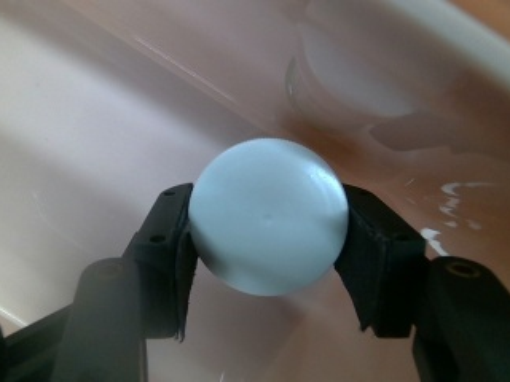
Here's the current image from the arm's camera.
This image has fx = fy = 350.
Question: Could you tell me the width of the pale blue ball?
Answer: 3.9 cm

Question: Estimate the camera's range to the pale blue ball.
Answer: 8.5 cm

